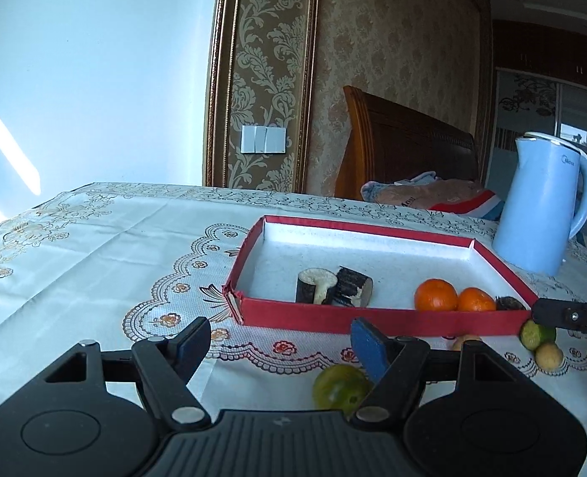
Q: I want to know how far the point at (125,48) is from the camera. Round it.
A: ~67 cm
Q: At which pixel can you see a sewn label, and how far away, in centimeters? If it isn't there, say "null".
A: null
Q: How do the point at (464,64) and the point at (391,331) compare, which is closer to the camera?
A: the point at (391,331)
